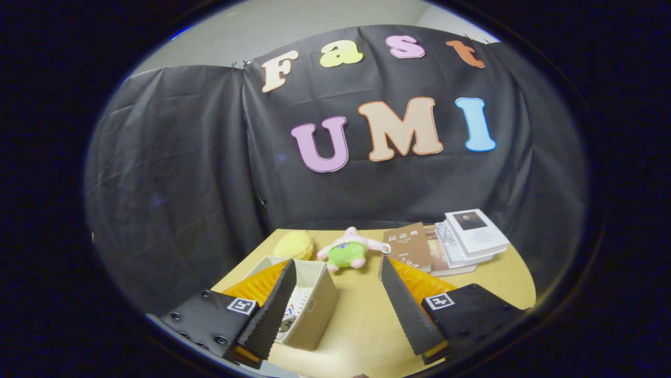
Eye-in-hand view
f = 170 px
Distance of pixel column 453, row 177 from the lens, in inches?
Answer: I'd say 27.9 inches.
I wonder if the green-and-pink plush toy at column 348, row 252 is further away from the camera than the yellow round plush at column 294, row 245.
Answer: no
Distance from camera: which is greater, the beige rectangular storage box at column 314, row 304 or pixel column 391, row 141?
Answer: Pixel column 391, row 141 is farther.
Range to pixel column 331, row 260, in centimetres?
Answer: The depth is 54.6 centimetres.
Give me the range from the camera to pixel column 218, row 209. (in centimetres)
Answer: It's roughly 76.6 centimetres from the lens.
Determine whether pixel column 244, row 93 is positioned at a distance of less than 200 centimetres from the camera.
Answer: yes
